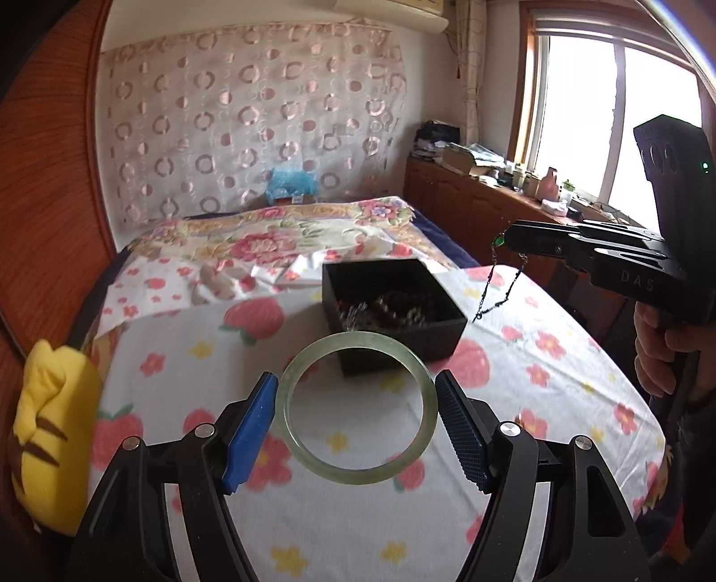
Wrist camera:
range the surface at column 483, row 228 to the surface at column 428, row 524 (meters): 1.7
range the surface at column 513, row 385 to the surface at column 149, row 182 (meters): 2.2
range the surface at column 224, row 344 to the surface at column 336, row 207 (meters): 1.2
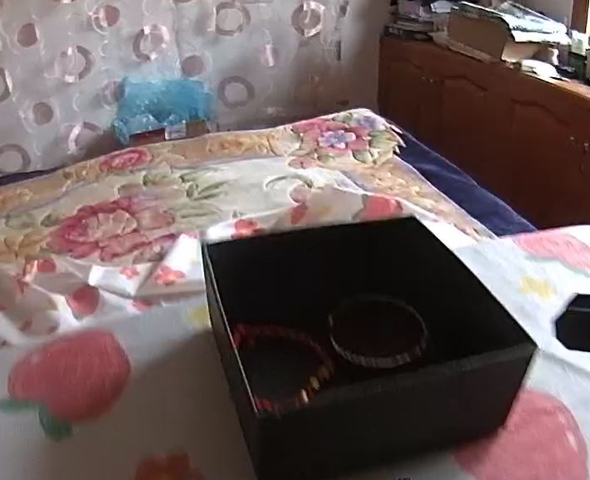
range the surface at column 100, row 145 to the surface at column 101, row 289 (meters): 1.3
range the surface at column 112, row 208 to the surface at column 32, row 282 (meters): 0.3
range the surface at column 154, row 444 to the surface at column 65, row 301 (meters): 0.6
